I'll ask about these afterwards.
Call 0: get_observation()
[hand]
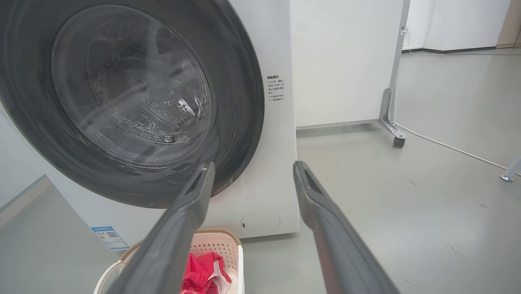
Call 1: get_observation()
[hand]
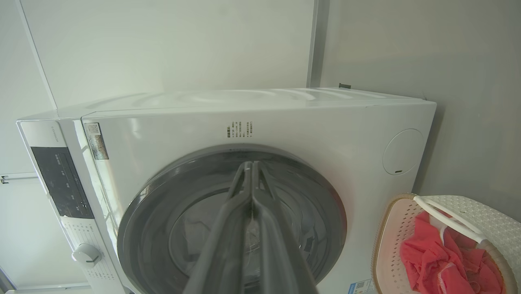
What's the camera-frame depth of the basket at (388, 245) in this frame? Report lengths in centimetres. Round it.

about 47 cm

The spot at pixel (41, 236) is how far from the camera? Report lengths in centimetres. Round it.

about 91 cm

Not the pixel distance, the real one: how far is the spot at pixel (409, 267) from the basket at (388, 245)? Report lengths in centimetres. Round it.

about 6 cm

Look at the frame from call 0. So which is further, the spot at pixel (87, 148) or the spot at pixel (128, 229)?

the spot at pixel (128, 229)

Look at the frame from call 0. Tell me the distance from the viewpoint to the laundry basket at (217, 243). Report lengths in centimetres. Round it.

about 50 cm

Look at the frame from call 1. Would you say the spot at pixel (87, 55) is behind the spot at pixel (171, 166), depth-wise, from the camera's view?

yes

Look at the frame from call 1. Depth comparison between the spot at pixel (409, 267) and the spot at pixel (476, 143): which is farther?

the spot at pixel (409, 267)

